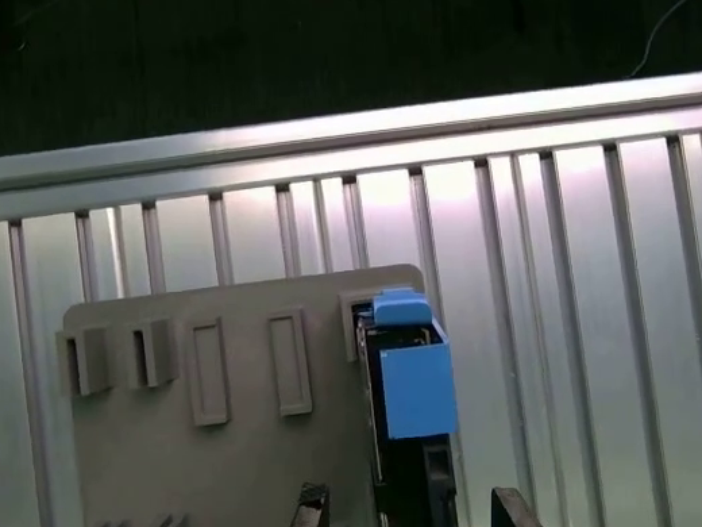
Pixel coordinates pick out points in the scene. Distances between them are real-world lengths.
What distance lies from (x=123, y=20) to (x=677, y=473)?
49.64 inches

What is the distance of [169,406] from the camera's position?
30.2 centimetres

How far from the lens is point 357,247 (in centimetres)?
31.5

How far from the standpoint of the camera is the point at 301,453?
29.9 cm

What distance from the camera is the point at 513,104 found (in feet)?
1.037

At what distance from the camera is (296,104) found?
3.756 ft

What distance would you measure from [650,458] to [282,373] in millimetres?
222

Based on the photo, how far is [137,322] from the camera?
0.285 metres

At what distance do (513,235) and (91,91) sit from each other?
1.116 metres

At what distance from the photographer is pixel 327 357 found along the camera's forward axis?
0.301 metres

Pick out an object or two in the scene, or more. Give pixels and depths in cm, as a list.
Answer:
- upright disk (415, 389): 15.3 cm

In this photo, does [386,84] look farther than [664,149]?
Yes

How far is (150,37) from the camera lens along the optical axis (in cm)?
115.4

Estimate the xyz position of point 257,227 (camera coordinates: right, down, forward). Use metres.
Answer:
(-0.055, -0.021, 0.316)

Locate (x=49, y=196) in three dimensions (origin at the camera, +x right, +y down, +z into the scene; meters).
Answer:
(-0.176, -0.039, 0.319)

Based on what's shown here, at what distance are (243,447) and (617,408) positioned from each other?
219mm

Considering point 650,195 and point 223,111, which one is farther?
point 223,111

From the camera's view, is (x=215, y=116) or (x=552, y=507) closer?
(x=552, y=507)
